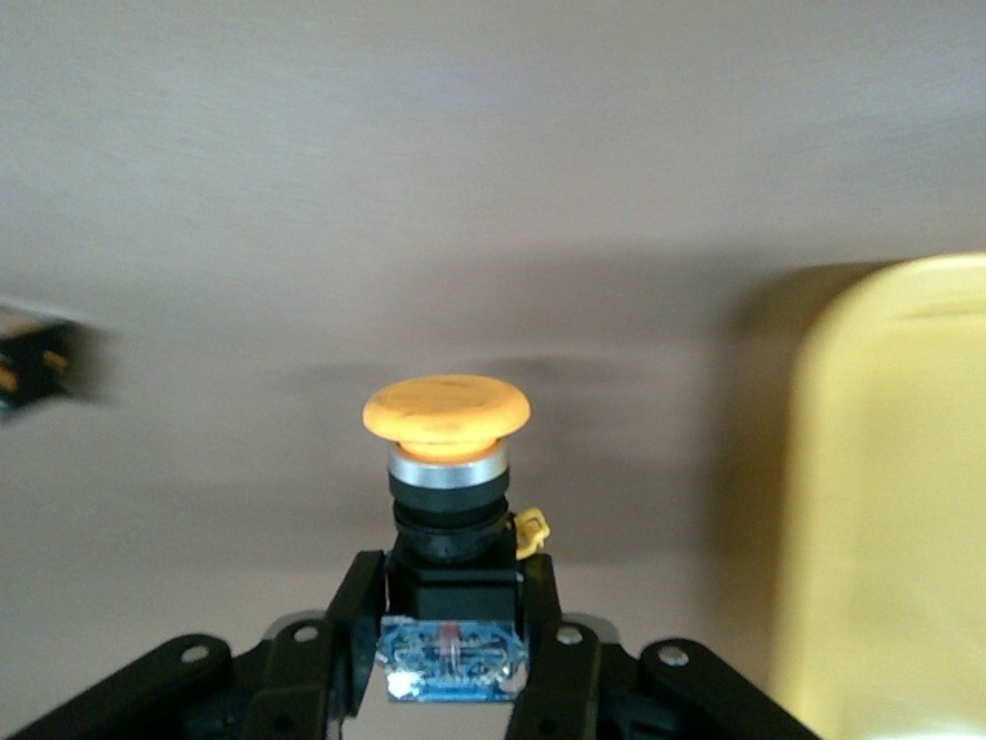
> Check whether the width of the yellow button is under 8 cm. Reply YES or NO.
YES
> Can you measure the yellow tray at pixel (878, 654) to the yellow button at pixel (442, 417) (centimeters)? Digits only.
22.1
> Which is closer to where the photo was taken from, the yellow tray or the yellow button?
yellow button
